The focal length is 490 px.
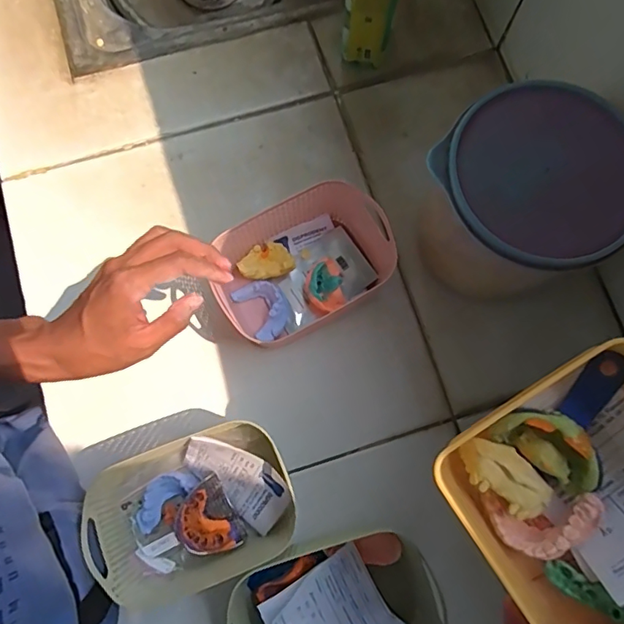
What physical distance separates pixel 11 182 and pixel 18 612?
46.0 cm

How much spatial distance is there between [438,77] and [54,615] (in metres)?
0.64

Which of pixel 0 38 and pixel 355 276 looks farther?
pixel 0 38

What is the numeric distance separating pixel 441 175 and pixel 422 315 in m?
0.17

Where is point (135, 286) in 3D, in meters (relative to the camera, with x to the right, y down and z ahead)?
(-0.128, -0.018, 0.354)

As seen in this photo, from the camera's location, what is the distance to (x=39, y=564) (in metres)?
0.31

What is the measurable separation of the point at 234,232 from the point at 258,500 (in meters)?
0.25

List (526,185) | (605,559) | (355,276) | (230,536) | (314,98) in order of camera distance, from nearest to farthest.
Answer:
(605,559)
(526,185)
(230,536)
(355,276)
(314,98)

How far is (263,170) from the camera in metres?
0.57

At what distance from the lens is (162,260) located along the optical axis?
1.186 ft

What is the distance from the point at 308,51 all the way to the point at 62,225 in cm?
35.6

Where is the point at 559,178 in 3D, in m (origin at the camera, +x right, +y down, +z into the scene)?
(0.206, -0.112, 0.408)

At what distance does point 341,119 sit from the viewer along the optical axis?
1.898 ft

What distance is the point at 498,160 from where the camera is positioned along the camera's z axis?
0.41 metres

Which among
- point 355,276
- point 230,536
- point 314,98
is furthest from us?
point 314,98

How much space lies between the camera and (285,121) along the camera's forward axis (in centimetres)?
58.2

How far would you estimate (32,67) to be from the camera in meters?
0.59

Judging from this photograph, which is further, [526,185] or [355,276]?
[355,276]

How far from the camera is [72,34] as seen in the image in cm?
59.6

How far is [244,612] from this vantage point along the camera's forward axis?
1.466 ft

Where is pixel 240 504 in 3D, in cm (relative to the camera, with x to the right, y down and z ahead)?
(-6.8, 18.3, 46.4)

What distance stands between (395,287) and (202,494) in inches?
11.34
